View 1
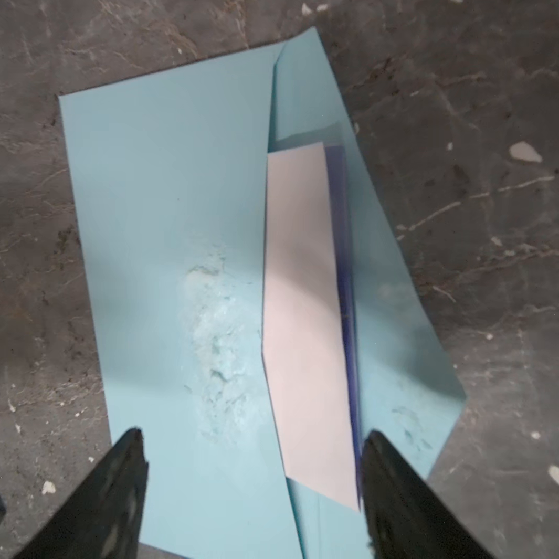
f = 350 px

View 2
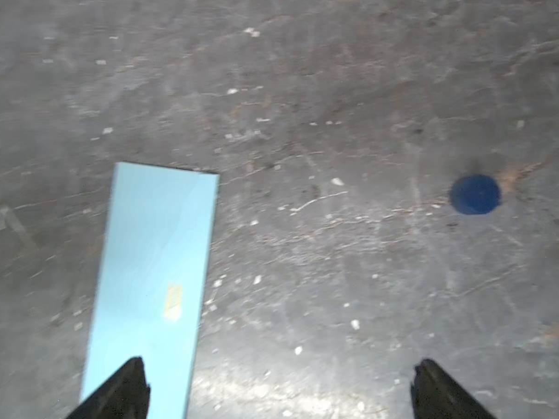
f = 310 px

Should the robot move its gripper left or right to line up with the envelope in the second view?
left

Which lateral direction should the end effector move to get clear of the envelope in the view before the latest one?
right

